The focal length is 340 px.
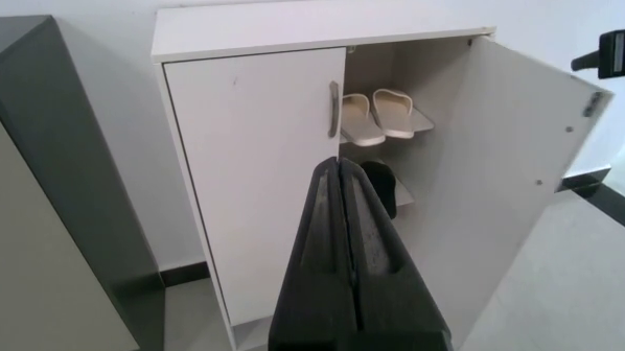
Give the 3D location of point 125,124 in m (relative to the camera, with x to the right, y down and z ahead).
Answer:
(-0.380, -0.103, 0.702)

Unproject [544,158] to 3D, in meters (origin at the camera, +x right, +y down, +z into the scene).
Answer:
(0.329, -0.024, 0.495)

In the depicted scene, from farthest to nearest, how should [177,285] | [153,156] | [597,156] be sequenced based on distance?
[597,156] > [177,285] > [153,156]

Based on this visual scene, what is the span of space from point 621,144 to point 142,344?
5.844 ft

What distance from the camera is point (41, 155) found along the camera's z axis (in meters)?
0.450

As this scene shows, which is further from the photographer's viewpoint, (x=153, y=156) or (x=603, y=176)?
(x=603, y=176)

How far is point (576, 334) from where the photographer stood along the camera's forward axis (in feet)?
3.194

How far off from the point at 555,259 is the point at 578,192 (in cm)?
43.4

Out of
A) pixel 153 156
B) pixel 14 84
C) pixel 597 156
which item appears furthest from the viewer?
pixel 597 156

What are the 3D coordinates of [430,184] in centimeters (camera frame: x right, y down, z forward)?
(25.1, 1.9, 74.8)

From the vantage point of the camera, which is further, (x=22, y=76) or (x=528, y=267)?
(x=528, y=267)

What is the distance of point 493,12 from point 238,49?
70.3 cm

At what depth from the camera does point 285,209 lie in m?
0.611

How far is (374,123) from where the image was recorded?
0.662 meters

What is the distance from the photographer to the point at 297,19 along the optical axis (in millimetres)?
536

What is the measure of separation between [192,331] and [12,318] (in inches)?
16.53

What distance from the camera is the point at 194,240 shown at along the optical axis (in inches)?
37.15

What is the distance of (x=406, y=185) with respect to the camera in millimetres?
840

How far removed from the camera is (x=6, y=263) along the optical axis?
0.508 metres

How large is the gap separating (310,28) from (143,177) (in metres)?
0.522

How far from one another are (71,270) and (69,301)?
0.282 feet

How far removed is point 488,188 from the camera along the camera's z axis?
599 millimetres

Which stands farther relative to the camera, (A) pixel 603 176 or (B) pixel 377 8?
(A) pixel 603 176
